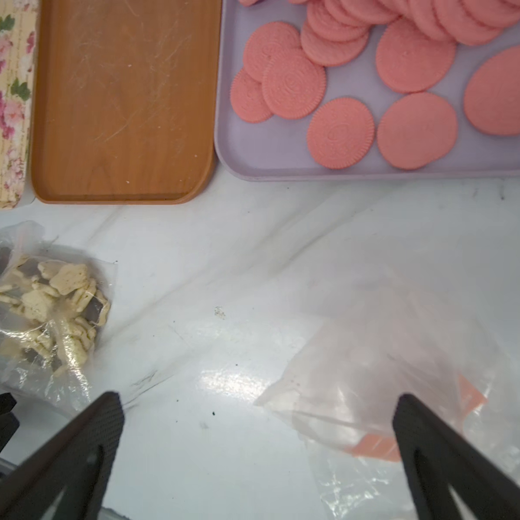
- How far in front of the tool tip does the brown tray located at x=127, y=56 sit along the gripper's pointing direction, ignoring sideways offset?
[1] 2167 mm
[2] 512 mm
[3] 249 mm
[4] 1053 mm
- 3
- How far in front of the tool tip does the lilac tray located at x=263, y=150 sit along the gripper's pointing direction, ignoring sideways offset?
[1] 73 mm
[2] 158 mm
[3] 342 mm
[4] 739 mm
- 2
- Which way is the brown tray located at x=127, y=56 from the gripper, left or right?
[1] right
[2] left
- 2
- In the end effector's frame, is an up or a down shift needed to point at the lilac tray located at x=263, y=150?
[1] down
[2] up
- 2
